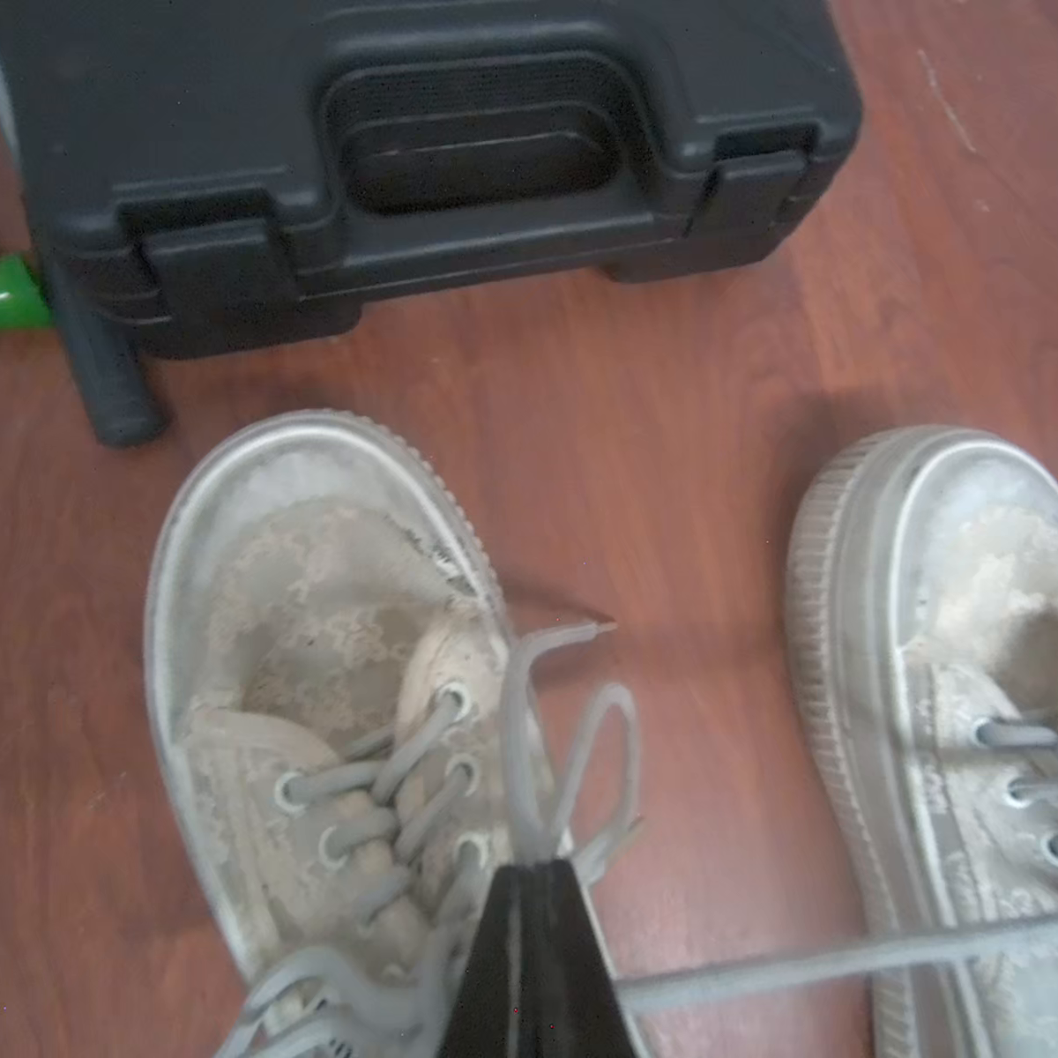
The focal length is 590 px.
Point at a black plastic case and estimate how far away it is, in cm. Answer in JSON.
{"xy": [281, 163], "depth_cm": 14.5}
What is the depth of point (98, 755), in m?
0.177
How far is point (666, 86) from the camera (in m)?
0.166
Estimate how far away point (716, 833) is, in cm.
19.7
